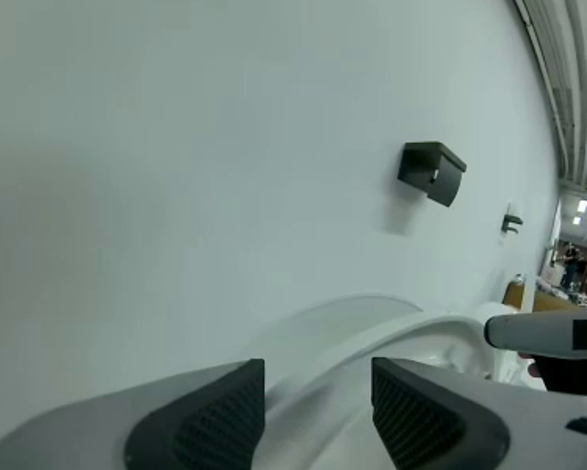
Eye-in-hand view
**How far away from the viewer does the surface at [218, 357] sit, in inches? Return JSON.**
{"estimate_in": 16.9}

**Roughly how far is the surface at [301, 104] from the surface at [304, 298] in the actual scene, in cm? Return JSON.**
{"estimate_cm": 38.6}

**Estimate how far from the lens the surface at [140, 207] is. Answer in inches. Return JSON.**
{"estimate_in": 12.5}

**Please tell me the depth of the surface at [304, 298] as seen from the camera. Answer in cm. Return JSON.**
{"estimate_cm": 49.9}

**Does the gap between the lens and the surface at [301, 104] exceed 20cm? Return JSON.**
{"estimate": true}

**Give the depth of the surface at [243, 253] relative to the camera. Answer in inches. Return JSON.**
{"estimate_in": 16.2}

